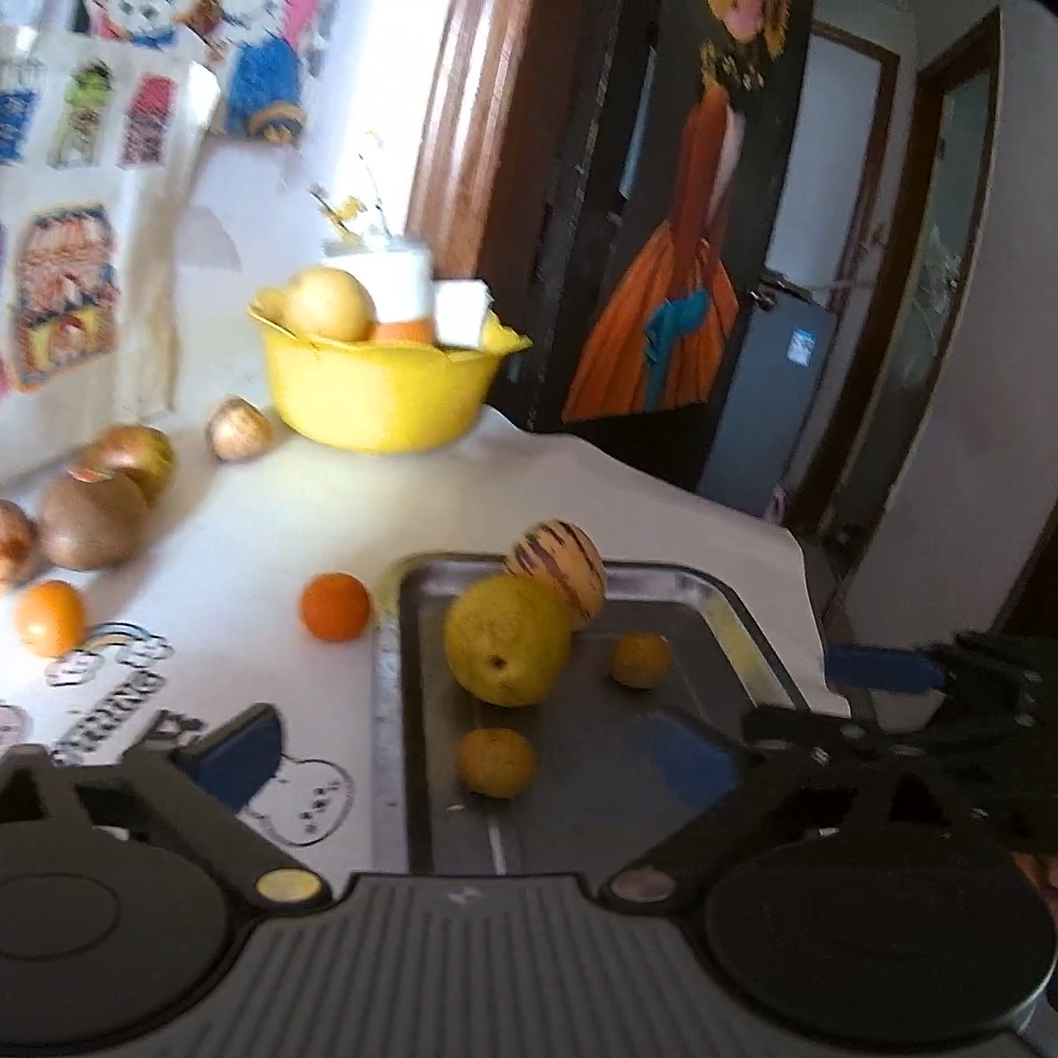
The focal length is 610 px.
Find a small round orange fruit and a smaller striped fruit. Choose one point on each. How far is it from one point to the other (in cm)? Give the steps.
Small round orange fruit: at (50, 611), depth ≈ 21.6 cm
Smaller striped fruit: at (552, 553), depth ≈ 28.4 cm
Offset across the image ≈ 22.2 cm
Depth offset = 28.4 − 21.6 = 6.8 cm
Distance = √(offset across the image² + depth offset²) = √(22.2² + 6.8²) = 23.2 cm
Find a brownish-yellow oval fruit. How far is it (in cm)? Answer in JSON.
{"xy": [91, 512], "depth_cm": 26.1}
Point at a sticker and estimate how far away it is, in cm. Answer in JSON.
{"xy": [63, 317], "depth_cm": 27.7}
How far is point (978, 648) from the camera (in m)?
0.182
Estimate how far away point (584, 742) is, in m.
0.249
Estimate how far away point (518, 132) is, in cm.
46.7
